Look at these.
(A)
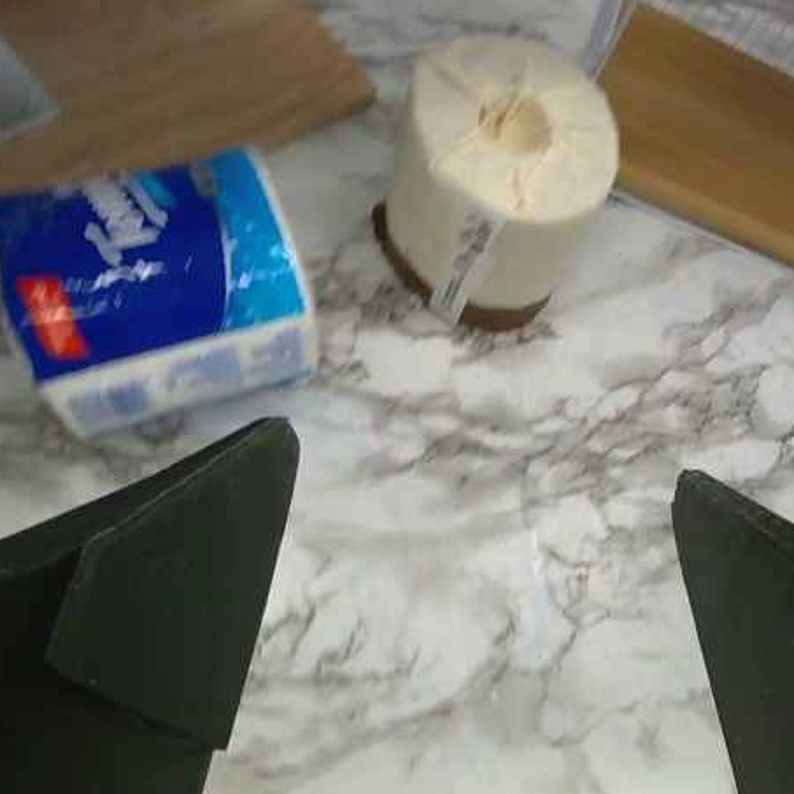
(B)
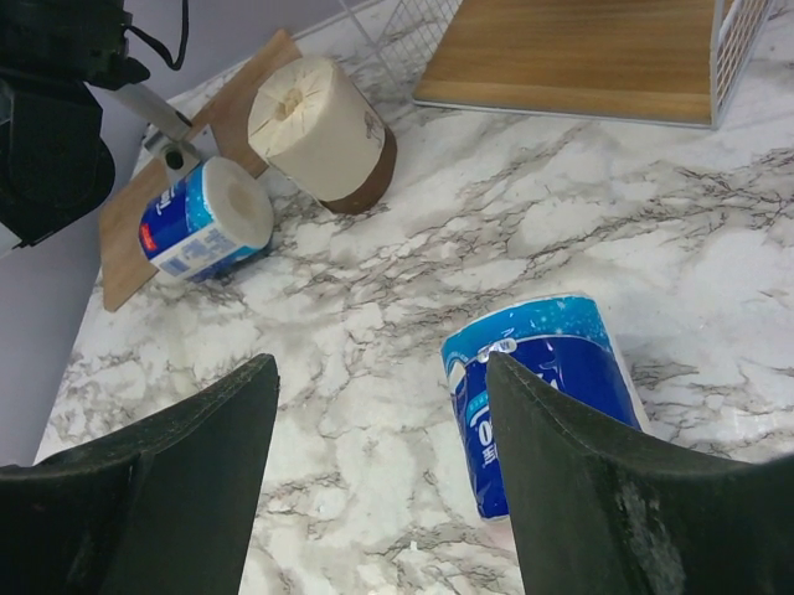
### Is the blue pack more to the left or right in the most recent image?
Right

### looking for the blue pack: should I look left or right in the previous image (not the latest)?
Left

